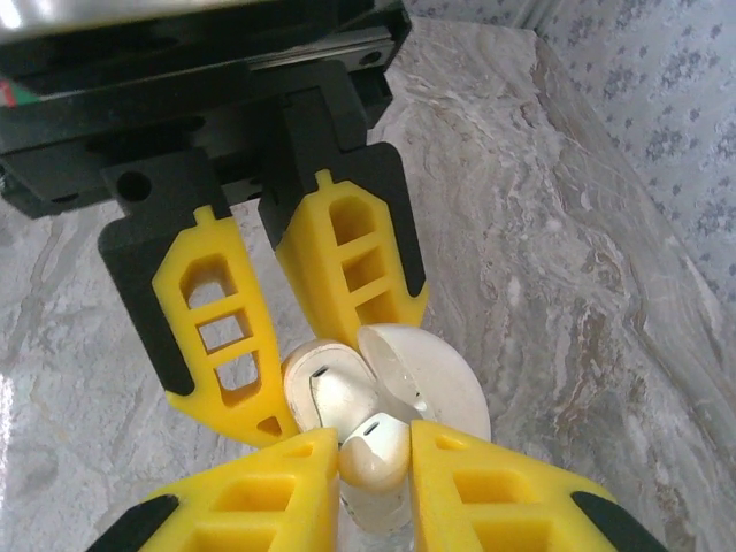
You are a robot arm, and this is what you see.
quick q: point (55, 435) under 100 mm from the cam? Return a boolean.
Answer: False
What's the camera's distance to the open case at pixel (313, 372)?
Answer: About 102 mm.
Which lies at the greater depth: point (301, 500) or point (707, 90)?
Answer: Point (707, 90).
